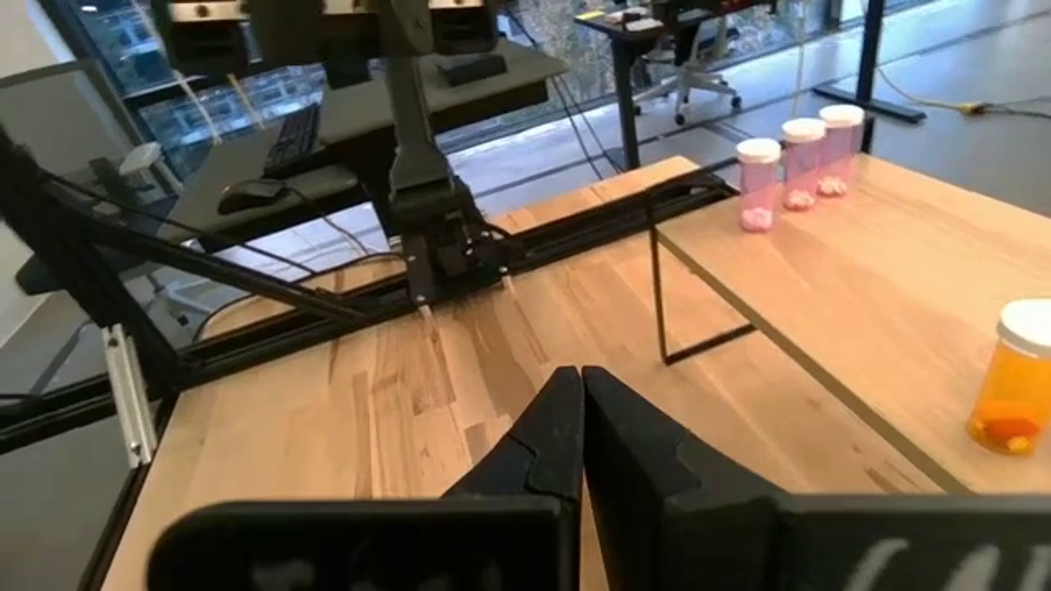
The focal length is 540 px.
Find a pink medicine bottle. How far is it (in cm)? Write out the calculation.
Pixel: (841, 115)
Edges: (839, 196), (841, 106)
Apparent size = √((841 - 839)² + (196 - 106)²) = 90 px
Real size ≈ 6.6 cm
Depth = focal length · real size / apparent size = 540 · 6.6 / 90 = 39.6 cm
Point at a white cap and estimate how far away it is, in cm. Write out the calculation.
Pixel: (757, 150)
Edges: (738, 151), (780, 151)
Apparent size = 780 - 738 = 42 px
Real size ≈ 2.8 cm
Depth = focal length · real size / apparent size = 540 · 2.8 / 42 = 36.0 cm
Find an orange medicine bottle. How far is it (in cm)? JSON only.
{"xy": [1012, 409], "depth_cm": 20.7}
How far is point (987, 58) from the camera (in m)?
2.943
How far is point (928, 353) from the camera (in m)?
0.266
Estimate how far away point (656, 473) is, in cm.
6.4
